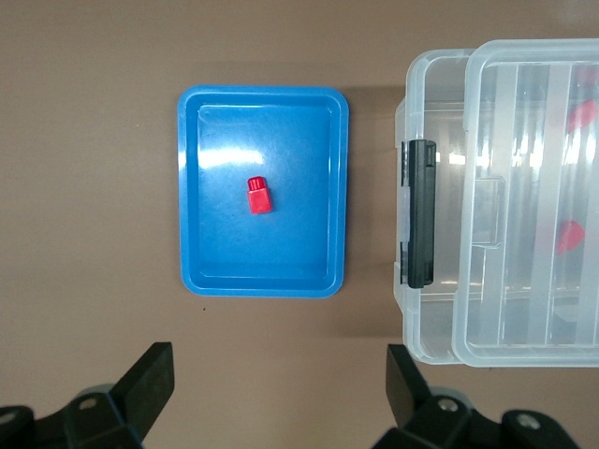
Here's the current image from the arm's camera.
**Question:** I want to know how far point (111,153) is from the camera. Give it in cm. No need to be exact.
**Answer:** Around 59 cm.

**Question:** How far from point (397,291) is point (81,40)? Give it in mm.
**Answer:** The distance is about 629 mm.

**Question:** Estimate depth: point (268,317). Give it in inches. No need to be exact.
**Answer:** About 25 in.

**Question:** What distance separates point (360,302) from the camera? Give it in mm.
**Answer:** Roughly 628 mm.

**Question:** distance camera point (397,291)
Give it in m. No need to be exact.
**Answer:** 0.55 m or so.

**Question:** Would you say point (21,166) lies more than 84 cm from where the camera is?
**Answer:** No.

